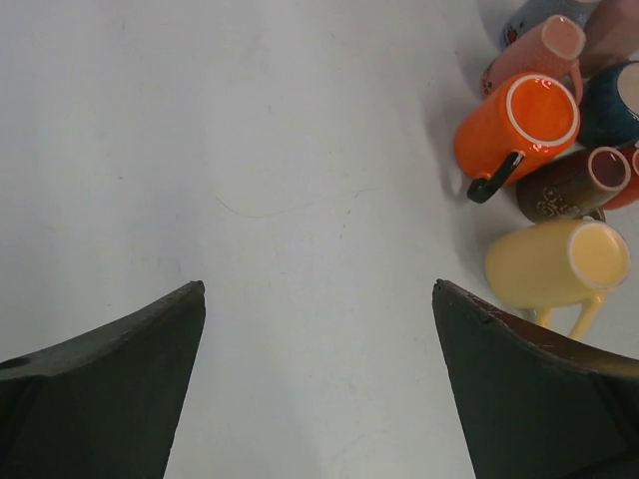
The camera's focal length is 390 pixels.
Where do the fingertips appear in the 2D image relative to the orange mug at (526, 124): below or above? The fingertips appear below the orange mug at (526, 124) in the 2D image.
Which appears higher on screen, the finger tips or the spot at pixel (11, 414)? In the 2D image, the finger tips appear higher than the spot at pixel (11, 414).
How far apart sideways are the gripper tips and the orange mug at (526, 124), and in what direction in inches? 7.2 in right, approximately.
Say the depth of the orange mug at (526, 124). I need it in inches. Depth: 13.5 in.
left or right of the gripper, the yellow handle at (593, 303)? Going by the photo, right.
